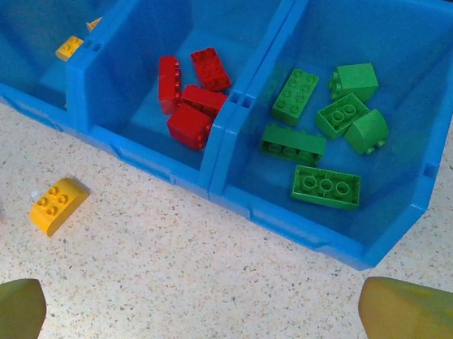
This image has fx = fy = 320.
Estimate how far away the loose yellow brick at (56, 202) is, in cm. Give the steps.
Actual span: about 3.6 cm
Edge pixels: (46, 192), (70, 215)
Span in the image = sqrt((70 - 46)^2 + (215 - 192)^2) = 33 px
Distance = focal length * actual span / span in the image = 320 * 3.6 / 33 = 34.9 cm
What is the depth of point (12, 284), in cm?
8.5
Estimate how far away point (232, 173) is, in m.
0.296
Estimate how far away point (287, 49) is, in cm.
30.8
